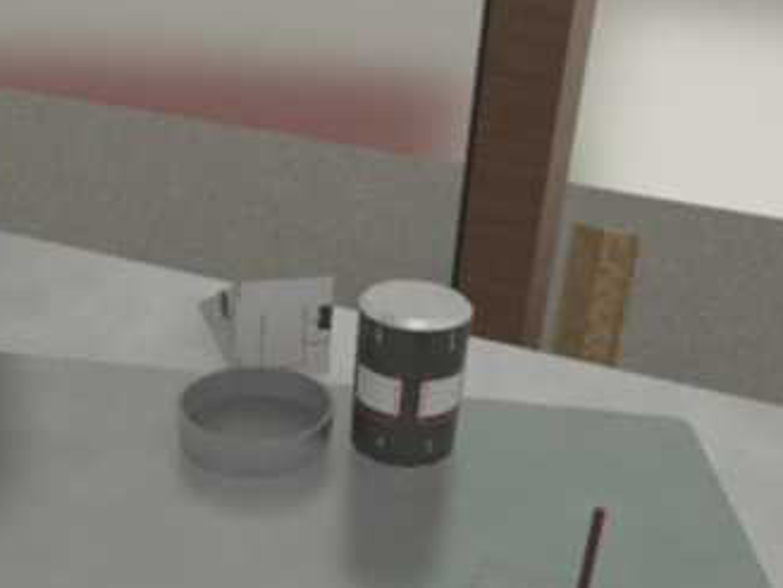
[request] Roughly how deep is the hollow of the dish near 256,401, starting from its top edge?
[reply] approximately 2.3 cm
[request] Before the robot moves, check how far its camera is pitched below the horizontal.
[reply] approximately 22°
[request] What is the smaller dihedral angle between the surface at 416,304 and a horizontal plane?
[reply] approximately 0°
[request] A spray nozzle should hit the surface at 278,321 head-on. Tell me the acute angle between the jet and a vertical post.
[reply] approximately 90°
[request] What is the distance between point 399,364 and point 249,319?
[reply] approximately 15.9 cm
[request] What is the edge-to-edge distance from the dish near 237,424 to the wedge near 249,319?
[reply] approximately 2.5 cm
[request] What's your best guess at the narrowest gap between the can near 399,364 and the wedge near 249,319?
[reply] approximately 7.9 cm
